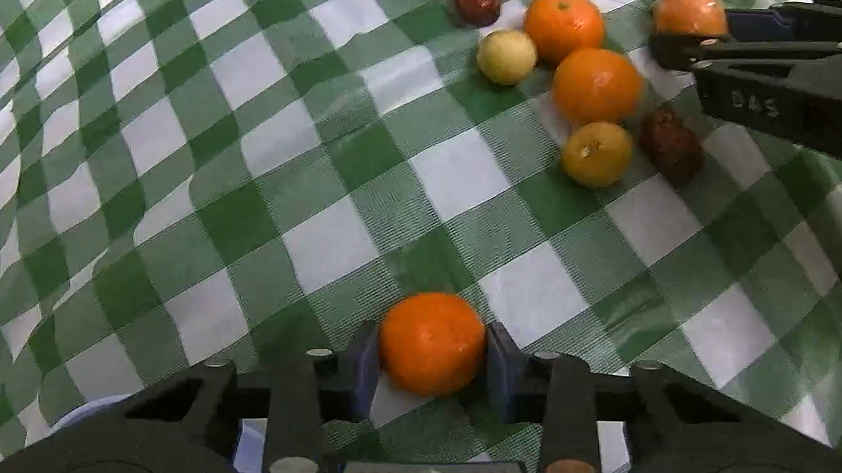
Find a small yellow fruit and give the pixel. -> (506, 57)
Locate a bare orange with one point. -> (432, 352)
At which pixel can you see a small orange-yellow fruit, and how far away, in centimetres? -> (596, 155), 17.2 cm
